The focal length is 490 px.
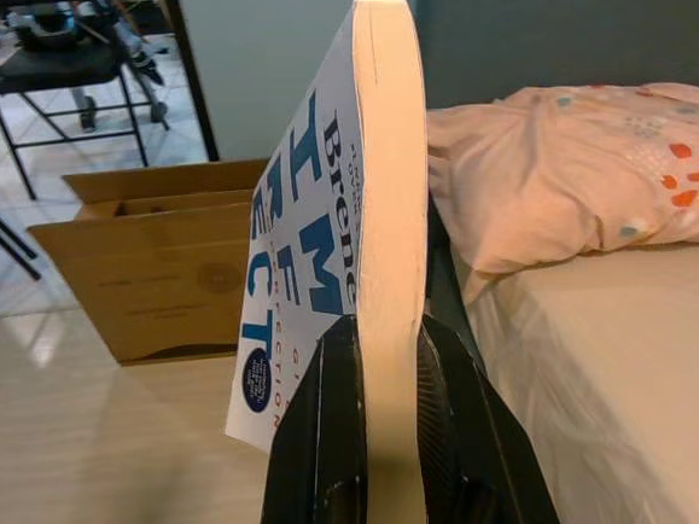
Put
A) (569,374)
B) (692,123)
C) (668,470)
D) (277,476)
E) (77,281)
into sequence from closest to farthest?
(277,476)
(668,470)
(569,374)
(692,123)
(77,281)

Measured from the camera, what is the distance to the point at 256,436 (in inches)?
8.67

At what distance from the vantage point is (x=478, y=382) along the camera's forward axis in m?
0.08

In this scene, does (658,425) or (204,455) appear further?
(204,455)

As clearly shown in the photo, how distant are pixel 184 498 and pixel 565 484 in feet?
2.12

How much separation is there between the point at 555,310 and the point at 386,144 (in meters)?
0.59

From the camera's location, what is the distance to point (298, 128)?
15.8 centimetres

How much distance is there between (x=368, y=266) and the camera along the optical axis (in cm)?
9.2

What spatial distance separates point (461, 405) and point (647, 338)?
60.9 centimetres

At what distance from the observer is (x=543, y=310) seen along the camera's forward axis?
63.9 centimetres

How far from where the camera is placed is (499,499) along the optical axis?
64mm

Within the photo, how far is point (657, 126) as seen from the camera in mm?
726

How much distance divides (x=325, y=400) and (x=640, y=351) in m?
0.60

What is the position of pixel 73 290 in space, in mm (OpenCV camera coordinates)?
(-518, 53, 921)

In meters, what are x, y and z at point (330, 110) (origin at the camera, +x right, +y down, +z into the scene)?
(-0.005, -0.038, 0.125)

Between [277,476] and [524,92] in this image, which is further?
[524,92]

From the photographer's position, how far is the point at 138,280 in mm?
920

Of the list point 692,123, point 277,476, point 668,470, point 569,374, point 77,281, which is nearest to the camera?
point 277,476

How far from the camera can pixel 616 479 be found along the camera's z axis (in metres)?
0.48

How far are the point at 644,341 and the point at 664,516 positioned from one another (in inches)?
8.08

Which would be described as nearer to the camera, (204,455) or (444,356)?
(444,356)

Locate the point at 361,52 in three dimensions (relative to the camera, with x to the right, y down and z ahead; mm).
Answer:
(3, -45, 108)

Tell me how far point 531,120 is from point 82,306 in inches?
34.29
